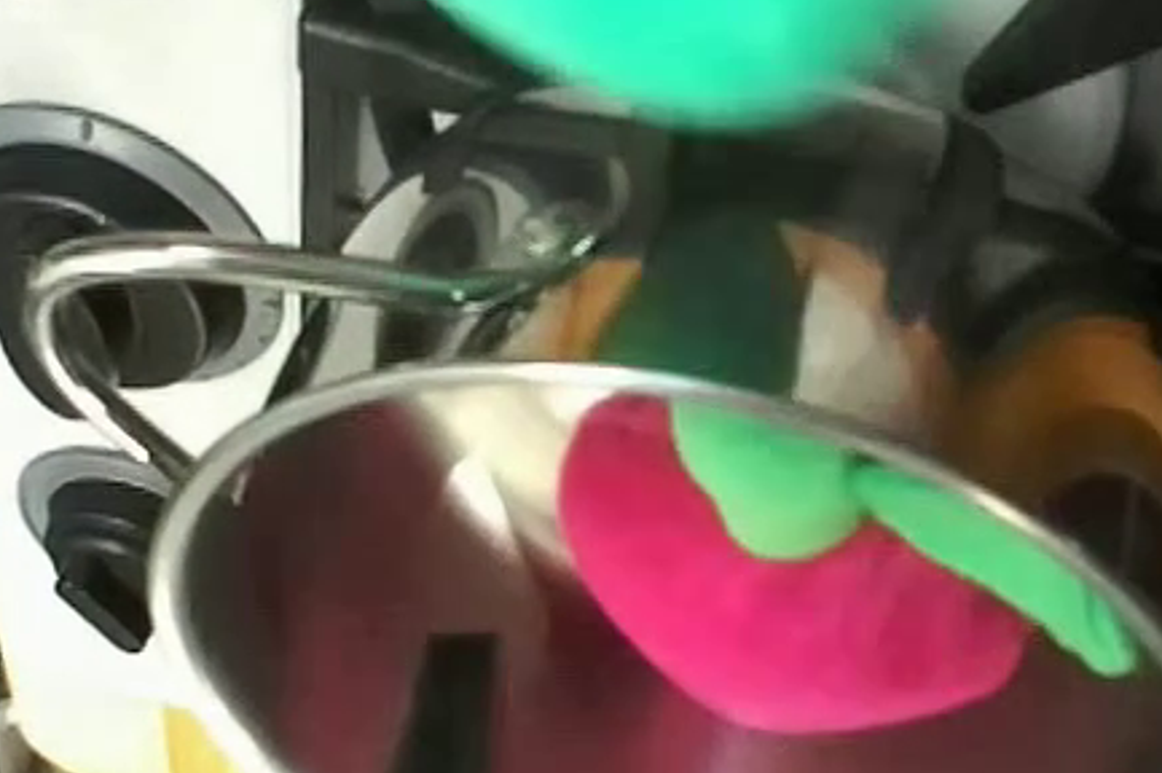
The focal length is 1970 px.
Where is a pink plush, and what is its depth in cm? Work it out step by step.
Position in the image: (822, 645)
Edge pixels: (559, 485), (954, 708)
Size in pixels = √((954 − 559)² + (708 − 485)²) = 454 px
True size ≈ 6.2 cm
Distance from the camera = focal length × true size / size in pixels = 1970 × 6.2 / 454 = 26.9 cm
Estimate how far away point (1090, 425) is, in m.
0.229
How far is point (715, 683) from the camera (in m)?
0.276
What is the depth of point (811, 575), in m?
0.259
